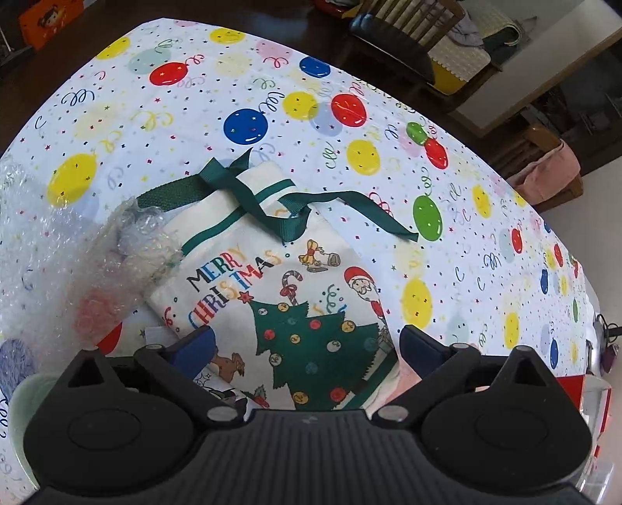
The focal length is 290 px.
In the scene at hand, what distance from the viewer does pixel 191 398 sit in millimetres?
64

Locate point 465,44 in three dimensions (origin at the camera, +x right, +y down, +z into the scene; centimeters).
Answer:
(83.8, -113.8, 105.5)

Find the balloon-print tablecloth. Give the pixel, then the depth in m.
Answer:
[233, 78], 0.245 m

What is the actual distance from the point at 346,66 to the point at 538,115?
2348mm

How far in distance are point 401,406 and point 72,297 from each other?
206 millimetres

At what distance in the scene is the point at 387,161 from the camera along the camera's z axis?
28.6 cm

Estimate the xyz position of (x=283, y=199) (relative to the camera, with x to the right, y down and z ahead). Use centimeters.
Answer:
(-1.8, -4.3, 20.8)

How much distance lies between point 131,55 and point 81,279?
9.44 inches

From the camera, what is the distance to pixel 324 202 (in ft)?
0.792

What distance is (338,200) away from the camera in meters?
0.249

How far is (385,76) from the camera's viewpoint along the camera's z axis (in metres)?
1.374

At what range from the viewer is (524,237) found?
36.9 centimetres

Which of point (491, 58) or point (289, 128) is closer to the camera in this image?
point (289, 128)

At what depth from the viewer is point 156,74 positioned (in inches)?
8.52

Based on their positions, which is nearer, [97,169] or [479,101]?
[97,169]

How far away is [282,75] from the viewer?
0.883 ft

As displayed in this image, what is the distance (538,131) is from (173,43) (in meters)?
0.910

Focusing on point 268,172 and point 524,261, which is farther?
point 524,261
